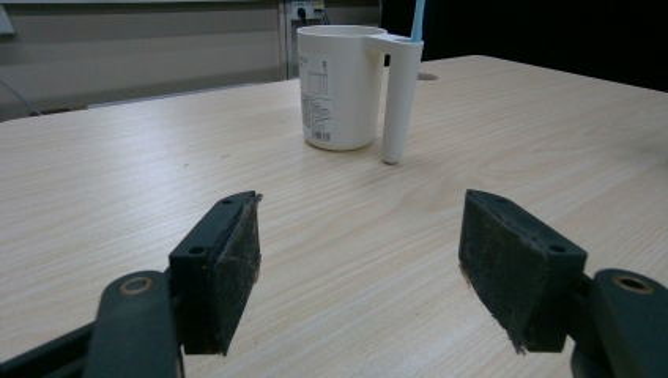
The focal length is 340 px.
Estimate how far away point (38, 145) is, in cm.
31.1
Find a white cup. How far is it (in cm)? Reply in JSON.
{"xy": [342, 51], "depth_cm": 25.8}
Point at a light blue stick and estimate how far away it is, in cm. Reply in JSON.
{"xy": [416, 35], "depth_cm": 24.0}
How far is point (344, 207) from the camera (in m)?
0.237
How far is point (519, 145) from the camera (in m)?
0.331
